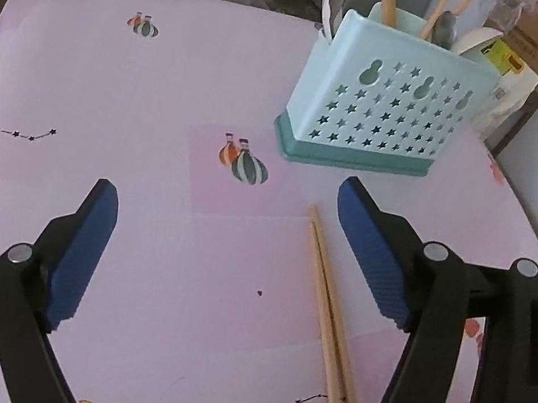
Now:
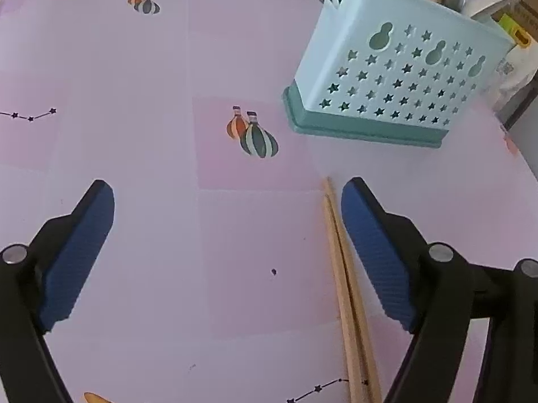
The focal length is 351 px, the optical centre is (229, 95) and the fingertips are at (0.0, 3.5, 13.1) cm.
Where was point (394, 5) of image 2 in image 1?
[384, 44]
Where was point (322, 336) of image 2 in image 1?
[302, 355]
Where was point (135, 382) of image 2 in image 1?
[128, 391]
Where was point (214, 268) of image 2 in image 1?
[203, 288]
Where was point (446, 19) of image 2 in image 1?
[435, 56]
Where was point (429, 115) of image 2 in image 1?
[416, 145]
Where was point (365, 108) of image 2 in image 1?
[353, 139]
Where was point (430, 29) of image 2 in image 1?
[419, 66]
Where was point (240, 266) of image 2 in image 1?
[227, 287]
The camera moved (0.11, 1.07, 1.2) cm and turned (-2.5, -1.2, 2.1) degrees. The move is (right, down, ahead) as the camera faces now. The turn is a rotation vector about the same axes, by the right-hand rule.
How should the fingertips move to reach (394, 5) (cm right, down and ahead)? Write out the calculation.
Same point in image 1: (384, 44)
Lens distortion: too large to triangulate
Depth ≈ 22.5 cm
Right of the camera ≈ 11.8 cm
Down from the camera ≈ -6.4 cm
Offset = (right, down, depth) − fingertips = (11.8, -6.4, 22.5) − (0.0, 3.5, 13.1) = (11.8, -9.9, 9.4) cm
Between the fingers? no
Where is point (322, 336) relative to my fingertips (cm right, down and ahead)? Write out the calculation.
Same point in image 1: (302, 355)
Lens distortion: too large to triangulate
Depth ≈ 16.8 cm
Right of the camera ≈ 5.6 cm
Down from the camera ≈ 14.4 cm
Offset = (right, down, depth) − fingertips = (5.6, 14.4, 16.8) − (0.0, 3.5, 13.1) = (5.6, 10.9, 3.7) cm
Between the fingers? no
